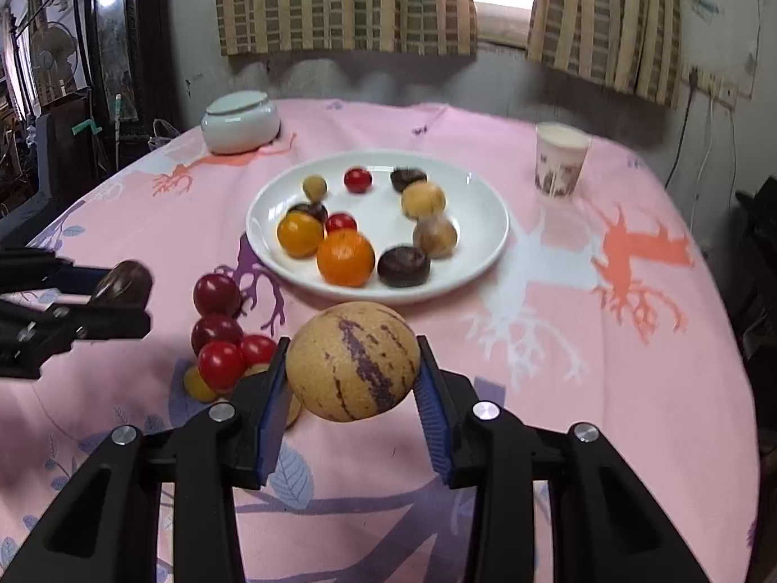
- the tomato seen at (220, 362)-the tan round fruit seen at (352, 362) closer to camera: The tan round fruit.
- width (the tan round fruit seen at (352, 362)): 1.5 inches.
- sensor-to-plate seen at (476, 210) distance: 13.5 inches.
